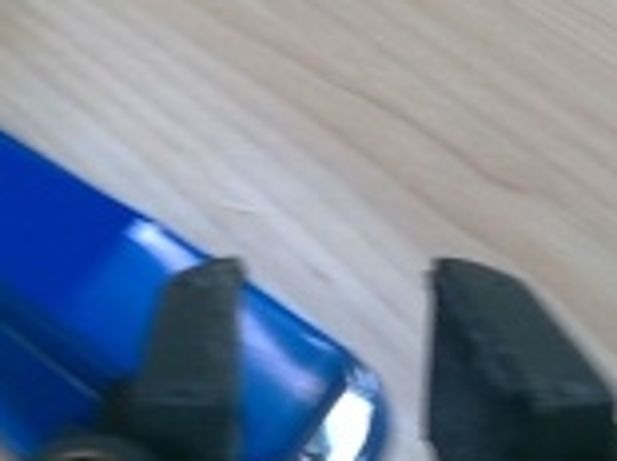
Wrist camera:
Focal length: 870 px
Input: How much further from the lens than the point at (415,431) is the point at (435,97) (centimeters)?
Output: 4.3 centimeters
Input: Which is at less depth: the point at (607,447) or the point at (81,1)?
Output: the point at (607,447)
Input: What depth does the camera see the point at (507,323) at (centimeters)?
Output: 8.8 centimeters
Input: quick q: the point at (37,232) under 30 centimeters from the cam? Reply YES or NO.
Output: YES
Input: Distance of the point at (244,176) from the lens (centimeters)?
Output: 20.5 centimeters
Input: The point at (607,447) from the point at (81,1), distance (centimeters)?
Output: 19.6 centimeters
